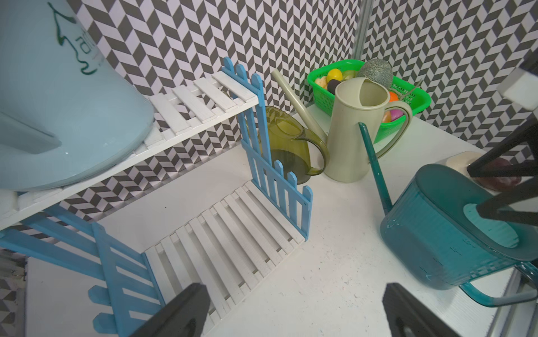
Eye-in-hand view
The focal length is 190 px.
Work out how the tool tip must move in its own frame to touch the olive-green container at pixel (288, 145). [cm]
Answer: Right: 2.3 centimetres; down: 6.7 centimetres; forward: 40.5 centimetres
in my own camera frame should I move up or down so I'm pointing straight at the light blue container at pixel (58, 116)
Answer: Up
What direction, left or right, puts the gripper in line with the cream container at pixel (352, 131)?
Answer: Right
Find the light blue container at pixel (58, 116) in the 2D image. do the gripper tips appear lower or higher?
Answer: Lower
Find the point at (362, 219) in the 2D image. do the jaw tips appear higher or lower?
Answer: Lower
